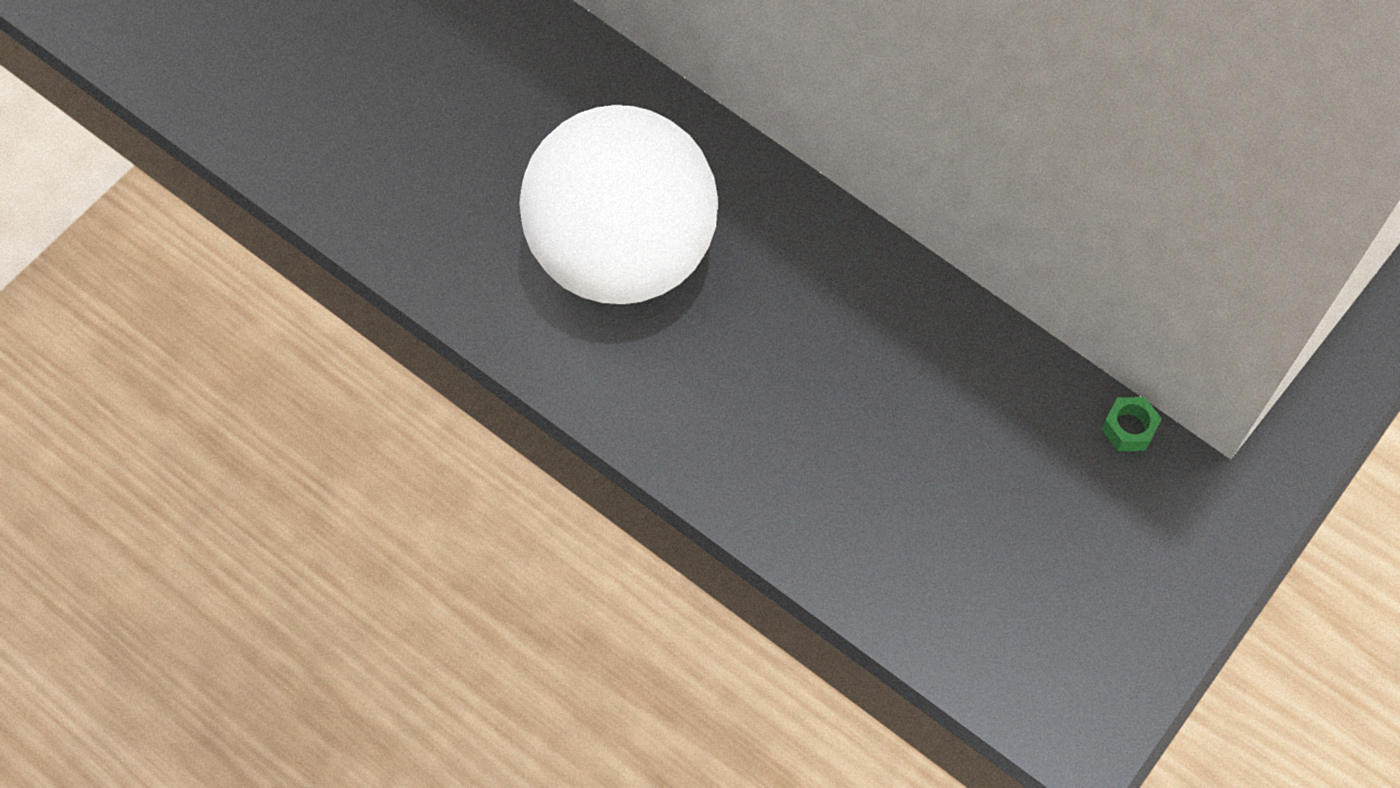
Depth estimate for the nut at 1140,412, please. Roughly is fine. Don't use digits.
thirty-seven centimetres
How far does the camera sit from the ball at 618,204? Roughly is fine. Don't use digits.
thirty-five centimetres
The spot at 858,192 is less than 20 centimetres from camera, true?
no
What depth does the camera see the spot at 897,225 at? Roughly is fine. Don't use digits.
thirty-nine centimetres
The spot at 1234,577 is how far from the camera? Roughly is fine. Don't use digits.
thirty-six centimetres
